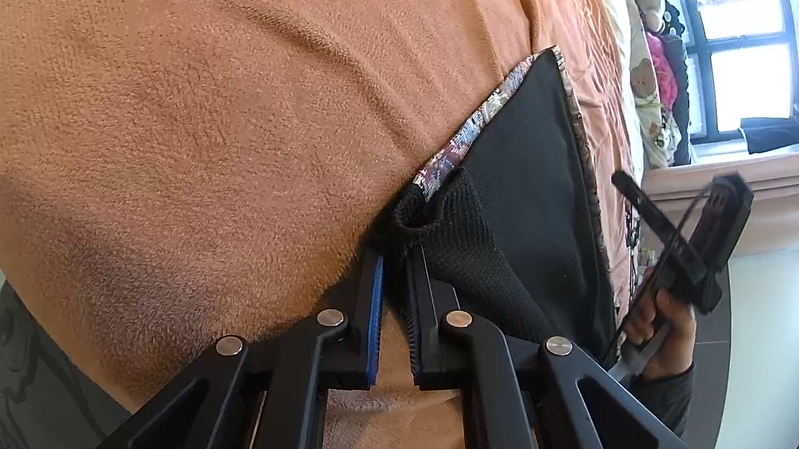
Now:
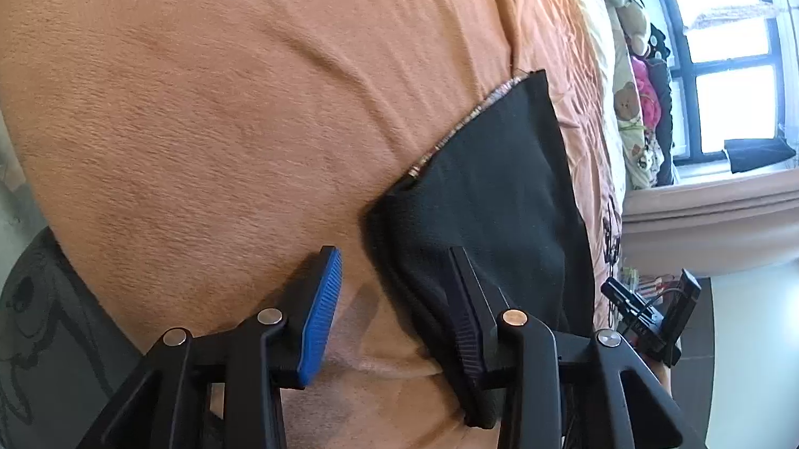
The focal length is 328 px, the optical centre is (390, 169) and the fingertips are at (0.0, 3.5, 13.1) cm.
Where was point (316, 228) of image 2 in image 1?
[302, 256]
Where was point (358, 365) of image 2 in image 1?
[362, 405]
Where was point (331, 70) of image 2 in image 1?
[316, 51]
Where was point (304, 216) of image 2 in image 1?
[285, 242]
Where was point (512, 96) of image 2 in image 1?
[532, 75]
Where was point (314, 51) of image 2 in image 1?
[292, 29]
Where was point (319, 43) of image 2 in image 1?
[300, 18]
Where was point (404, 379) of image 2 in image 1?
[417, 408]
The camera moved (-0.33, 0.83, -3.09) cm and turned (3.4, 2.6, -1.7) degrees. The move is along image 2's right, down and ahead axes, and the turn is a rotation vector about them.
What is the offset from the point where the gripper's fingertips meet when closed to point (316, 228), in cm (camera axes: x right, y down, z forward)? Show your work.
Match in image 1: (302, 256)
Lens distortion: small
Without the rotation = (302, 256) rotated by (-3.4, -2.6, 1.7) degrees = (281, 276)
Shift in y = 276 − 228 = 48 px
Pixels from centre = 276 − 169 = 107 px
Depth = (focal length × move down − pixels from centre × move ahead) / shift = (328 × 0.83 − 107 × (-3.09)) / 48 = (272.24 − (-330.63)) / 48 = 602.87 / 48 = 12.6 cm
Right of the camera = (x − centre x) × depth / focal length = (316 − 390) × 12.6 / 328 = -2.8 cm
Down from the camera = (y − centre y) × depth / focal length = (228 − 169) × 12.6 / 328 = 2.3 cm
Offset = (right, down, depth) − fingertips = (-2.8, 2.3, 12.6) − (0.0, 3.5, 13.1) = (-2.8, -1.2, -0.5) cm
Would the fingertips close on that exact spot? maybe
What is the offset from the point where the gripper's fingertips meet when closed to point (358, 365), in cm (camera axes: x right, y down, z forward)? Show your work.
Match in image 1: (362, 405)
Lens distortion: too large to triangulate
Estimated depth ≈ 12.7 cm
Right of the camera ≈ -1.4 cm
Down from the camera ≈ 8.7 cm
Offset = (right, down, depth) − fingertips = (-1.4, 8.7, 12.7) − (0.0, 3.5, 13.1) = (-1.4, 5.2, -0.4) cm
Would the fingertips close on that exact spot? no
